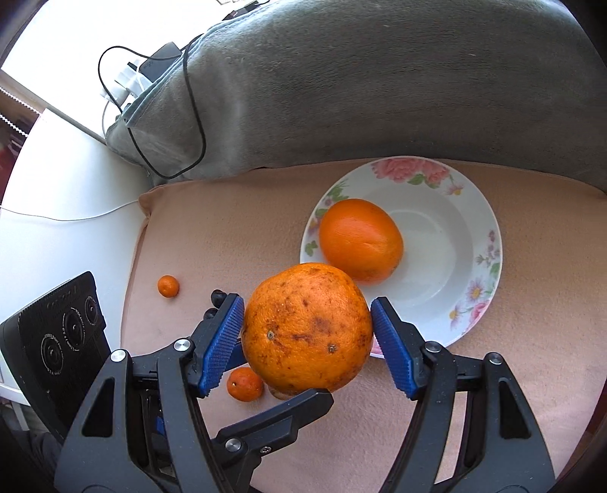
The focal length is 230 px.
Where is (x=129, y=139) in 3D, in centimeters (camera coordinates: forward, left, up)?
(29.3, 30.6, 17.4)

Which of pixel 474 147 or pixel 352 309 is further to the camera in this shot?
pixel 474 147

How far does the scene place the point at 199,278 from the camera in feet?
1.048

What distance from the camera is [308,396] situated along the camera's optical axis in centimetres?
8.2

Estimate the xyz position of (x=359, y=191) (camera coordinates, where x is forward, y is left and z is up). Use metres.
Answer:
(0.222, -0.053, 0.047)

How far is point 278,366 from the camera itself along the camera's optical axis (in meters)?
0.089

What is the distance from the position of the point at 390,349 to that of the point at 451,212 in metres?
0.153

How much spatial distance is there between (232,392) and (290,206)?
22.4cm

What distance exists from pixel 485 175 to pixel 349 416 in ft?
0.875

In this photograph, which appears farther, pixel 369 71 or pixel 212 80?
pixel 212 80

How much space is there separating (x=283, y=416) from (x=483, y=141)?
9.52 inches

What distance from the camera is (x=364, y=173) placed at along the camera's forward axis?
0.715ft

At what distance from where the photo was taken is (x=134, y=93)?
21.5 cm

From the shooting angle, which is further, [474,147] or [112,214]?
[112,214]

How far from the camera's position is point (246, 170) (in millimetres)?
296

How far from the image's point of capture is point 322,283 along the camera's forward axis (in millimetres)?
104

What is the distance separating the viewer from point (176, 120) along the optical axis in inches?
8.56

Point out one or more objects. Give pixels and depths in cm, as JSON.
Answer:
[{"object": "flowered plate", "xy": [436, 247], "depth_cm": 18.4}, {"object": "small mandarin", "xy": [168, 285], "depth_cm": 32.2}, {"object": "smooth orange", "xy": [360, 239], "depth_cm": 16.3}, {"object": "peach cushion", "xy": [228, 228], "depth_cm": 32.0}]
